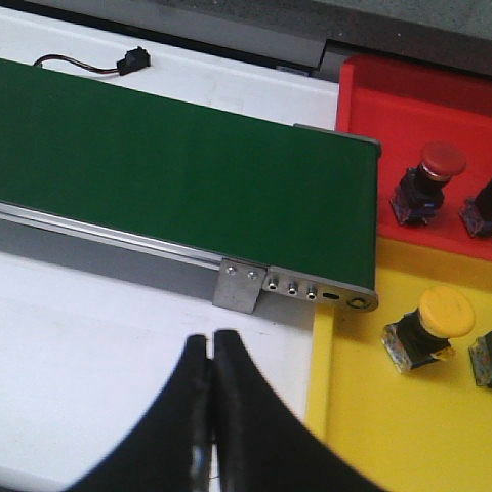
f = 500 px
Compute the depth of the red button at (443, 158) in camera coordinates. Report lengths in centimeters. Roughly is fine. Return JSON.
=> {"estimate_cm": 43}
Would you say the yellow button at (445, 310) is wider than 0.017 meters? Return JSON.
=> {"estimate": true}
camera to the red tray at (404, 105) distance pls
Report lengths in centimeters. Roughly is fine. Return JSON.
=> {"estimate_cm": 58}
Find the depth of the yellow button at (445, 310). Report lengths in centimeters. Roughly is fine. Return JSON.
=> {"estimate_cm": 35}
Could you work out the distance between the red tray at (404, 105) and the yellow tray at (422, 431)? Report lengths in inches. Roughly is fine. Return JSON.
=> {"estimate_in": 14}
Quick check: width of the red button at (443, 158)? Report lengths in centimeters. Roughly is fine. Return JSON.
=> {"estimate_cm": 4}
